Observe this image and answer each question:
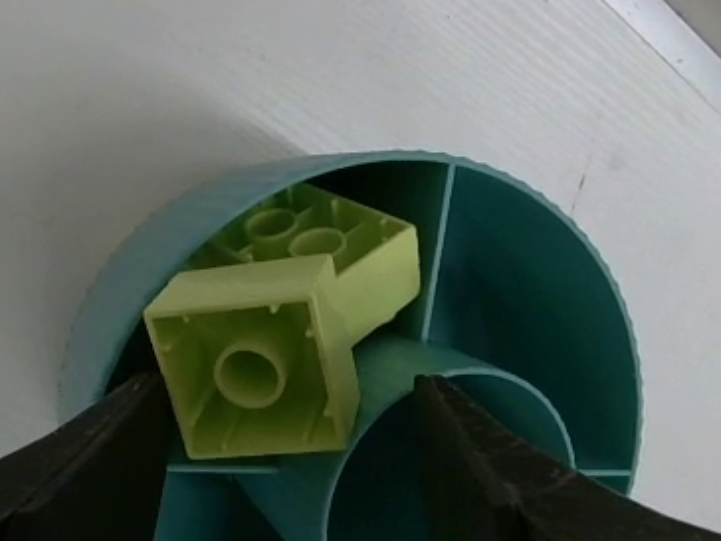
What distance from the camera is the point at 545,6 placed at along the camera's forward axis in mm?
298

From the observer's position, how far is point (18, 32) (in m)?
0.22

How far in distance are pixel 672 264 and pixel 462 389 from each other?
0.21 meters

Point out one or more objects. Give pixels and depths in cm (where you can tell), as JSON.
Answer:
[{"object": "inner ring", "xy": [478, 391]}, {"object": "teal tub", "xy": [547, 316], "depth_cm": 22.7}]

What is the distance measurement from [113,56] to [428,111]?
11.0 cm

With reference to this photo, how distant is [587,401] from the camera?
0.22 m

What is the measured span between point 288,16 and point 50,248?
0.11 m

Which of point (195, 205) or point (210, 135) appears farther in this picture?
point (210, 135)

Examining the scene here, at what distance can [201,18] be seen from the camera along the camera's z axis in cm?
24.2

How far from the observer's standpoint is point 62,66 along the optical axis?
0.743 feet

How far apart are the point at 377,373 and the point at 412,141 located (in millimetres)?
139

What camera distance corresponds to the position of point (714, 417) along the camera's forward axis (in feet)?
1.20

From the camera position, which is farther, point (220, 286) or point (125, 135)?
point (125, 135)

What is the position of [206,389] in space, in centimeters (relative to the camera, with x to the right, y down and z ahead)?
(-3.0, 2.3, 14.7)

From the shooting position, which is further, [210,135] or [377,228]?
[210,135]

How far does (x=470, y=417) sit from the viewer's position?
0.384ft

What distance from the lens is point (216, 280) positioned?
0.474 ft

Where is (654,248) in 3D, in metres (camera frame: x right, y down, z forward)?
(0.124, -0.009, 0.337)
